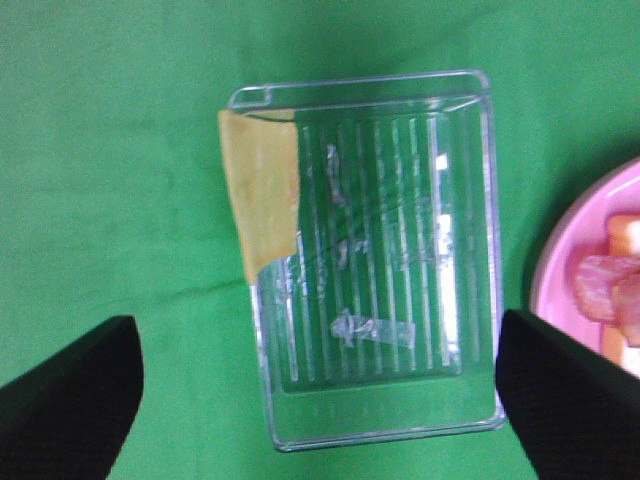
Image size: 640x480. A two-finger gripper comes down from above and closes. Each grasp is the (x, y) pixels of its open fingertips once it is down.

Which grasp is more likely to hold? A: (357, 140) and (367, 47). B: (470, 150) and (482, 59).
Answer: A

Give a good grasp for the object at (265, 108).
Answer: [[364, 128], [369, 58]]

